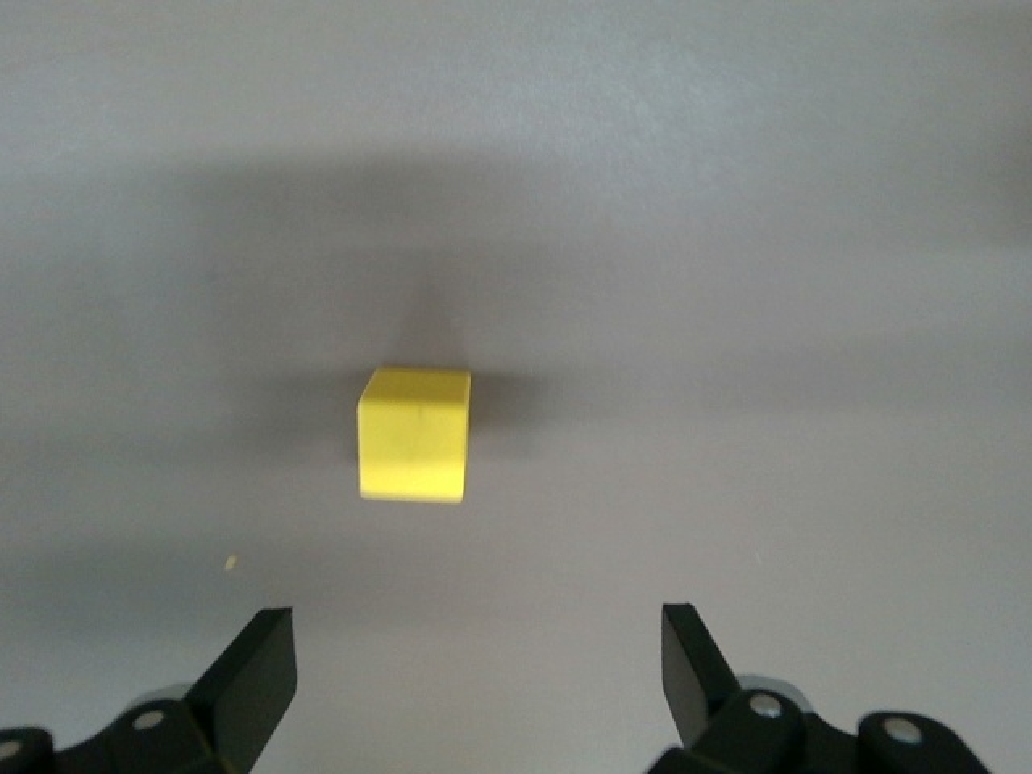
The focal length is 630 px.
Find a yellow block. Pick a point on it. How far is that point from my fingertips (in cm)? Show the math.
Where the fingertips would meet: at (478, 616), depth ~ 16.4 cm
Yellow block: at (413, 410), depth ~ 27.5 cm
Forward = object depth - fingertip depth = 27.5 - 16.4 = 11.1 cm
Right of the fingertips ~ -3.6 cm
Down from the fingertips ~ -5.1 cm
Distance = sqrt(forward**2 + right**2 + down**2) = sqrt(11.1**2 + (-3.6)**2 + (-5.1)**2) = 12.7 cm
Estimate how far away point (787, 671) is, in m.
0.404
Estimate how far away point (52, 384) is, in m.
0.324
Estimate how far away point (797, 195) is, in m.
0.299
